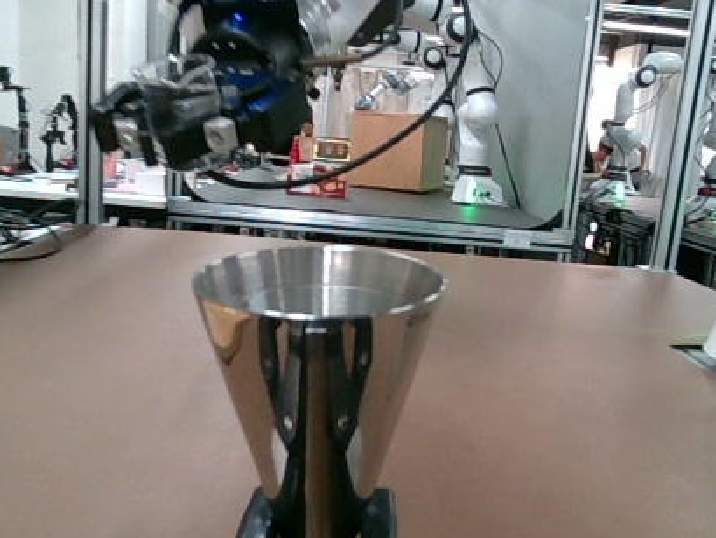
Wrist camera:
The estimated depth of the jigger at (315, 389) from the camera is 4.6 in.
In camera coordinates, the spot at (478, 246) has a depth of 78.1 in.
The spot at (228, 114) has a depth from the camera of 16.4 in.
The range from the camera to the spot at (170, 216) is 76.3 in.
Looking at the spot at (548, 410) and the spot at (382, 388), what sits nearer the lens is the spot at (382, 388).
